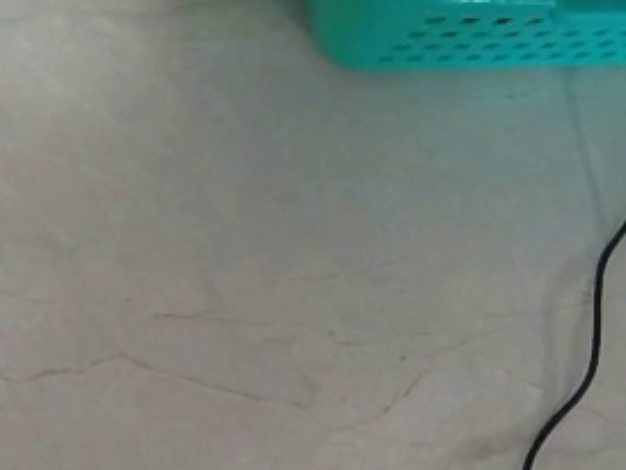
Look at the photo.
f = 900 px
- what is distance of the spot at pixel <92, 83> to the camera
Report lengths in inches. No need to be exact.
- 12 in
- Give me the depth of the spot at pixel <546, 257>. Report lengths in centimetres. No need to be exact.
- 32 cm
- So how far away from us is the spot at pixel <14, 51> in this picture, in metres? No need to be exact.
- 0.30 m
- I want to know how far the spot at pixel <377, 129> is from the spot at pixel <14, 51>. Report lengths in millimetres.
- 124 mm
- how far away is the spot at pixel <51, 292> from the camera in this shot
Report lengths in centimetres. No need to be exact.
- 27 cm
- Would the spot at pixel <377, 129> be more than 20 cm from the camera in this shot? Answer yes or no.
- Yes
